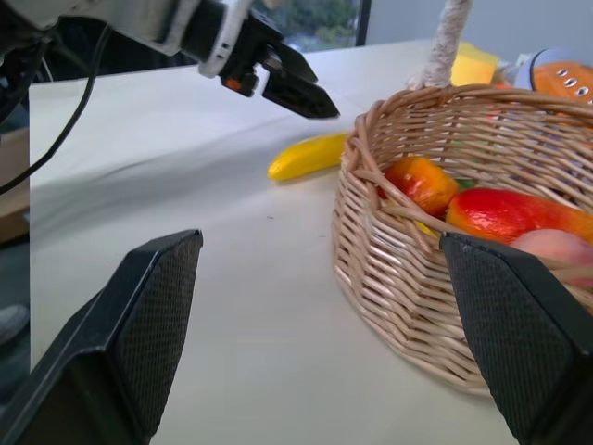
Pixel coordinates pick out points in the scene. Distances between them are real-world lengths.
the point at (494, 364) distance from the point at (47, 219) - 12.9 in
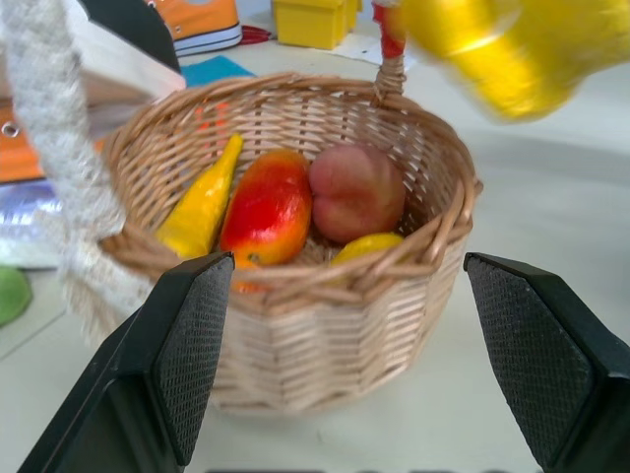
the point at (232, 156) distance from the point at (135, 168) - 2.7 in
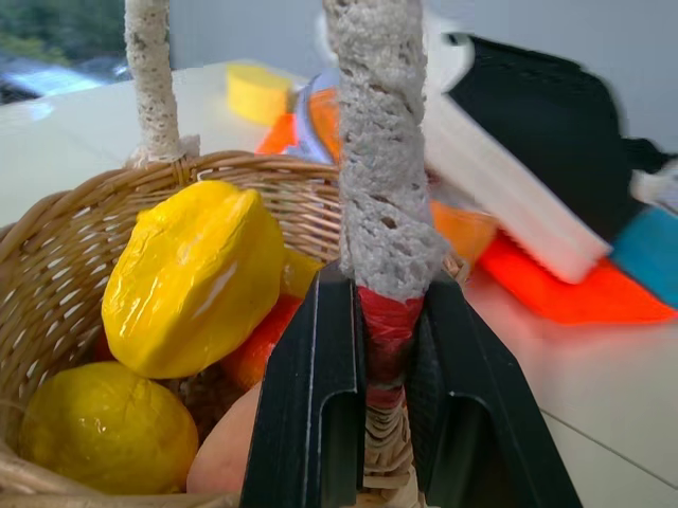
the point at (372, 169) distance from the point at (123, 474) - 5.8 in
